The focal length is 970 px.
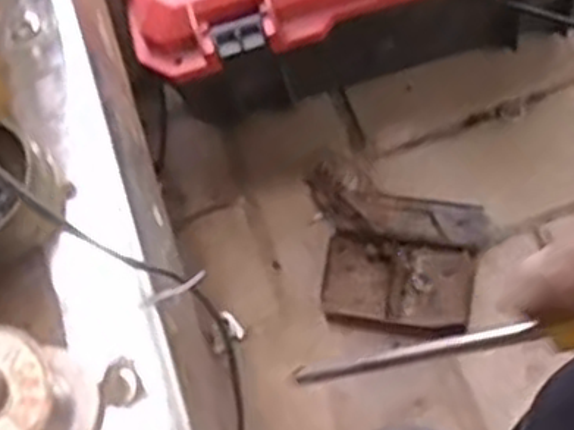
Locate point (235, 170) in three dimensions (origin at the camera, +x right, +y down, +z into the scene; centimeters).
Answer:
(-4.2, -3.6, 79.0)

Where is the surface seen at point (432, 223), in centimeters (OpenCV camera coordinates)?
(10.8, 0.6, 72.2)

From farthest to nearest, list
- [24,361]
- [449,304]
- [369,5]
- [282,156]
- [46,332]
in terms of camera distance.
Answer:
[282,156], [449,304], [369,5], [46,332], [24,361]

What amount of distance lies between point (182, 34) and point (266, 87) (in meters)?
0.087

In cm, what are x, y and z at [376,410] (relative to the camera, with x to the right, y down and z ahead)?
(6.6, 14.3, 71.7)

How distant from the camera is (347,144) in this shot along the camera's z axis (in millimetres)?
777

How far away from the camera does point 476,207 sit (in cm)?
73.3

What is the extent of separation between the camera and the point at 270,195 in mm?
776

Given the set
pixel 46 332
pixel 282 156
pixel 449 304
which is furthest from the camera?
pixel 282 156

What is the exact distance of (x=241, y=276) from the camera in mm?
764

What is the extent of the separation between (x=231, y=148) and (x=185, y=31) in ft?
0.536

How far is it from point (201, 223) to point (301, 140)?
109 mm

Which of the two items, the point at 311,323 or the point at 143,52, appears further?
the point at 311,323

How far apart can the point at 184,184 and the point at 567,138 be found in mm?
308

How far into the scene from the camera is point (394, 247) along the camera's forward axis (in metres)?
0.737

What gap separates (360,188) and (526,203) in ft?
0.420

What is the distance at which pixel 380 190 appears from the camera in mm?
762

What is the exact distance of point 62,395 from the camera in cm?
42.8

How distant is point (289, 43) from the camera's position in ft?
2.168

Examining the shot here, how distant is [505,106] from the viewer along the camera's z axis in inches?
30.37

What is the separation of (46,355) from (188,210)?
1.199 feet

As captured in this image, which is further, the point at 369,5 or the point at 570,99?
the point at 570,99

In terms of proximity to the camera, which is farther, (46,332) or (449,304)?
(449,304)
